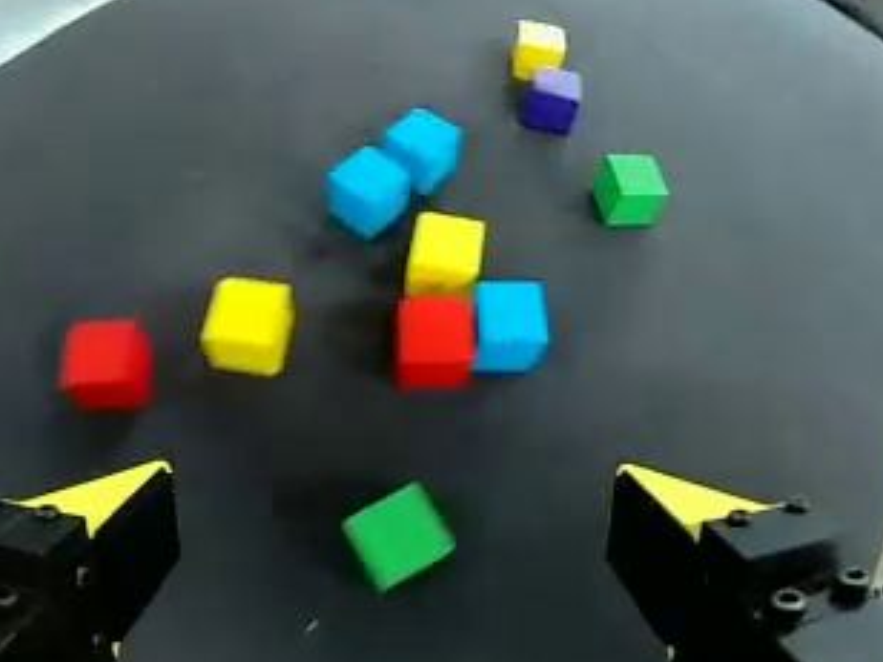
What gripper opening do I need for the clustered blue cube at column 514, row 322? (in cm)
3.2 cm

Measured side to side, is the clustered red cube at column 437, row 339 larger than 7.9 cm? True or false?
false

What's the camera's distance to the clustered yellow cube at column 448, row 250? (in cm)
28.1 cm

What's the spatial distance between the paired blue cubes at column 371, row 190 and the clustered yellow cube at column 448, row 250? (in cm)
5.1 cm

